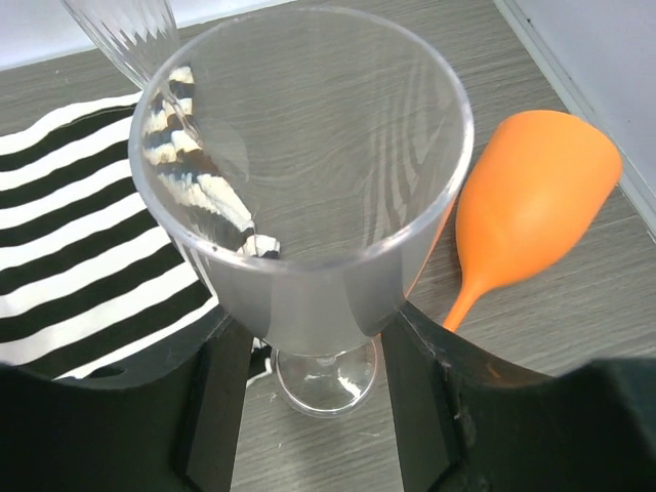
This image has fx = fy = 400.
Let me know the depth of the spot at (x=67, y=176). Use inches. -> Roughly 13.1 in.
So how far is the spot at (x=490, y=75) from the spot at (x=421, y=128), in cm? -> Just about 31.5 cm.
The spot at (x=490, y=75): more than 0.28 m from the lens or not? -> Yes.
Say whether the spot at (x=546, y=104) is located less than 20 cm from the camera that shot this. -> No.
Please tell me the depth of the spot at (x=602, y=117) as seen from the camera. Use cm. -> 35.4 cm or so.
